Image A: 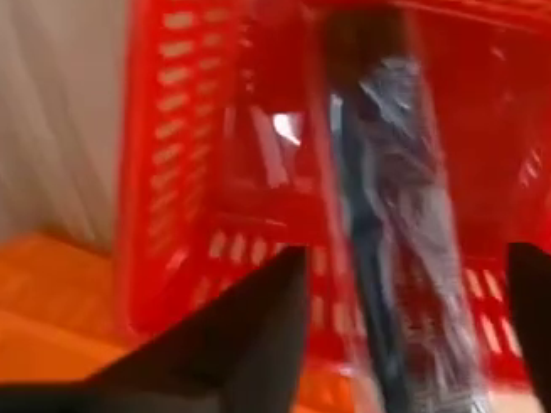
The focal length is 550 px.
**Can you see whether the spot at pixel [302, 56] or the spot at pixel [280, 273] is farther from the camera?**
Between the spot at pixel [302, 56] and the spot at pixel [280, 273], the one lying at greater depth is the spot at pixel [302, 56].

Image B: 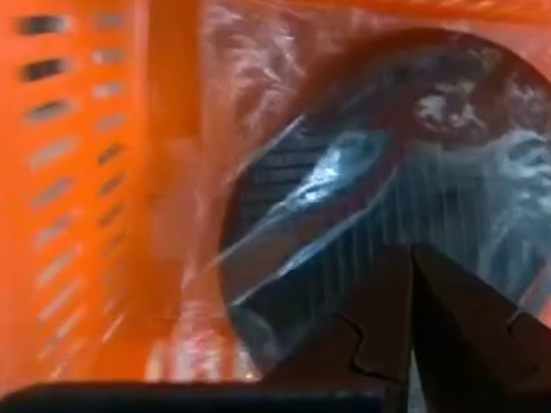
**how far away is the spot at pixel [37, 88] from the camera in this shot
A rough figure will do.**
In camera coordinates, the spot at pixel [37, 88] has a depth of 92 millimeters.

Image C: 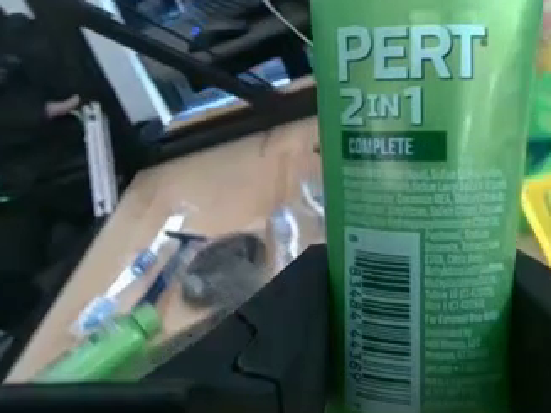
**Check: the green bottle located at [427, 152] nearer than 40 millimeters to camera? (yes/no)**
No

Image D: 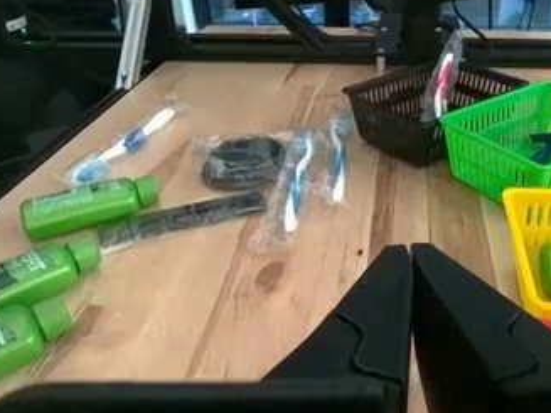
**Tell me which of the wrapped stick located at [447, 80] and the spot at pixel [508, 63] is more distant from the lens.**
Of the wrapped stick located at [447, 80] and the spot at pixel [508, 63], the one sitting further away is the spot at pixel [508, 63].

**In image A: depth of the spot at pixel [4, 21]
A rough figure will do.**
Measured from the camera, the spot at pixel [4, 21] is 186 millimeters away.

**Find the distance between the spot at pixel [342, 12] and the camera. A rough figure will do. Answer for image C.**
The range from the camera to the spot at pixel [342, 12] is 77 millimeters.

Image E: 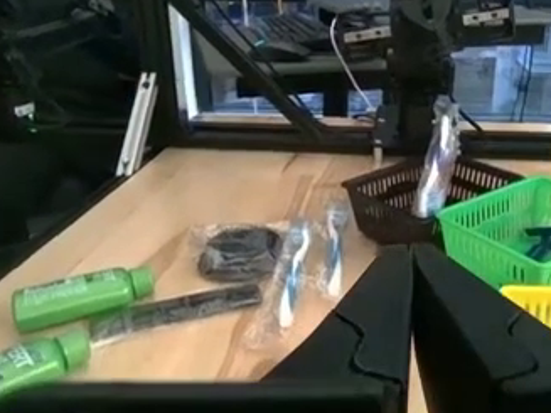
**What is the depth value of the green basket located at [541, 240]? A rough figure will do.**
The picture puts the green basket located at [541, 240] at a depth of 493 millimeters.

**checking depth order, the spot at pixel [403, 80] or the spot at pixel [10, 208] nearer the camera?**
Depth-wise, of the spot at pixel [403, 80] and the spot at pixel [10, 208], the nearer is the spot at pixel [403, 80].

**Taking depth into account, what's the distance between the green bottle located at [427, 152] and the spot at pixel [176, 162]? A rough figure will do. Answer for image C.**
distance from the green bottle located at [427, 152] to the spot at pixel [176, 162] is roughly 731 millimeters

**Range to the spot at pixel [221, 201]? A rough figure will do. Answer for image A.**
Seen from the camera, the spot at pixel [221, 201] lies at a depth of 202 millimeters.

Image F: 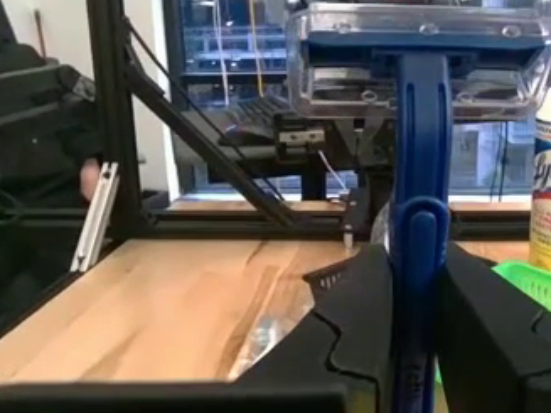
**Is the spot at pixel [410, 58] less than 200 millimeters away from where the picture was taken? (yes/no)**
Yes

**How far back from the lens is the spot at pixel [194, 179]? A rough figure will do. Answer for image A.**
The spot at pixel [194, 179] lies at roughly 180 millimeters from the camera.

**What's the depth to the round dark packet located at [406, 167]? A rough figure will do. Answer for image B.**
From where the picture was taken, the round dark packet located at [406, 167] is about 124 millimeters away.

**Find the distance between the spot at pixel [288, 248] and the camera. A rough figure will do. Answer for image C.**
In camera coordinates, the spot at pixel [288, 248] has a depth of 467 millimeters.

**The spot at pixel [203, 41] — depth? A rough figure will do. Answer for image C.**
Relative to the camera, the spot at pixel [203, 41] sits at a depth of 1038 millimeters.

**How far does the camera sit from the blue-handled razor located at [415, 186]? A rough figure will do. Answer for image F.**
Measured from the camera, the blue-handled razor located at [415, 186] is 89 millimeters away.

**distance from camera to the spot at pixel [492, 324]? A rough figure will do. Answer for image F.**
The picture puts the spot at pixel [492, 324] at a depth of 67 millimeters.

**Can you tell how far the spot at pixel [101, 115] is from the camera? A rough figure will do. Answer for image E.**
The picture puts the spot at pixel [101, 115] at a depth of 911 millimeters.

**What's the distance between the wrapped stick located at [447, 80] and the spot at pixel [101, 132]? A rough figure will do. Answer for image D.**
Straight-line distance, the wrapped stick located at [447, 80] to the spot at pixel [101, 132]: 371 millimeters.

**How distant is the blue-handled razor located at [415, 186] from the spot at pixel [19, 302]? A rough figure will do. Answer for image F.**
Between the spot at pixel [19, 302] and the blue-handled razor located at [415, 186], the distance is 1606 millimeters.

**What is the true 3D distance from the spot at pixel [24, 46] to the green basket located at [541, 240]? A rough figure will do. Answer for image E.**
The 3D distance between the spot at pixel [24, 46] and the green basket located at [541, 240] comes to 791 millimeters.

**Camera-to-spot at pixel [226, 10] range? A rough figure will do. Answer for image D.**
The scene depth at the spot at pixel [226, 10] is 965 millimeters.

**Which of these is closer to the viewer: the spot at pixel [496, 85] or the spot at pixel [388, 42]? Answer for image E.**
In the comparison between the spot at pixel [496, 85] and the spot at pixel [388, 42], the closer to the camera is the spot at pixel [388, 42].

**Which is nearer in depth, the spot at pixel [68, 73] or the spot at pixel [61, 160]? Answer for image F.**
Weighing the spot at pixel [68, 73] against the spot at pixel [61, 160] for camera distance, the nearer is the spot at pixel [68, 73].

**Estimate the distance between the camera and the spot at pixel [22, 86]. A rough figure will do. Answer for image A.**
The spot at pixel [22, 86] appears at a camera distance of 196 millimeters.

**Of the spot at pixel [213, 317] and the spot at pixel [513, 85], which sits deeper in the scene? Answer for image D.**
Comparing the spot at pixel [513, 85] and the spot at pixel [213, 317], the more distant object is the spot at pixel [513, 85].

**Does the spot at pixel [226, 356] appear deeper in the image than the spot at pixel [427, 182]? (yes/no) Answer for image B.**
Yes

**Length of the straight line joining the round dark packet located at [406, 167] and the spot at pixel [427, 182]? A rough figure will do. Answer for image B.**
The direct distance between the round dark packet located at [406, 167] and the spot at pixel [427, 182] works out to 6 millimeters.

